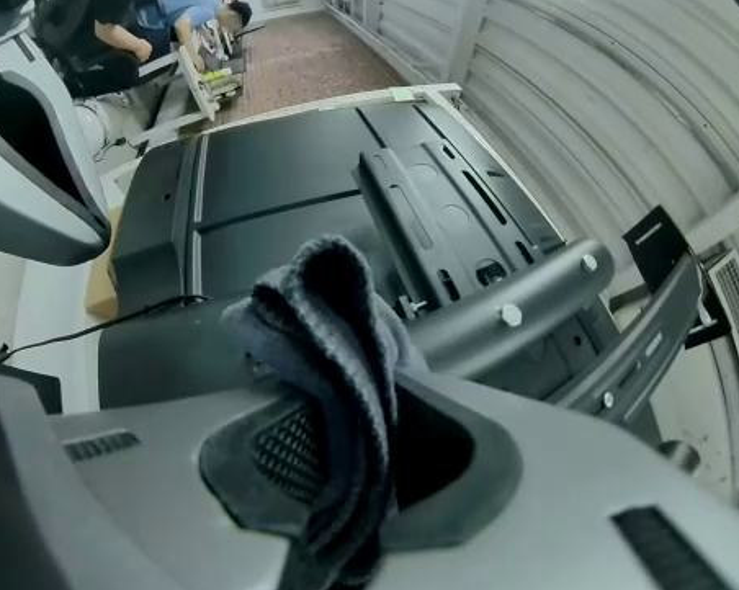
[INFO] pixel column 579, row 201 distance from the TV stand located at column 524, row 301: 1.793 metres.
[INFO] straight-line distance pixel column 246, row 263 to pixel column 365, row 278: 0.249 metres.
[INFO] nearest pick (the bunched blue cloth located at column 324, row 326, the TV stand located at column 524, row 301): The bunched blue cloth.
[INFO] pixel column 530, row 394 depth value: 0.171 metres.
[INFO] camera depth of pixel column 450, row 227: 0.221 metres.
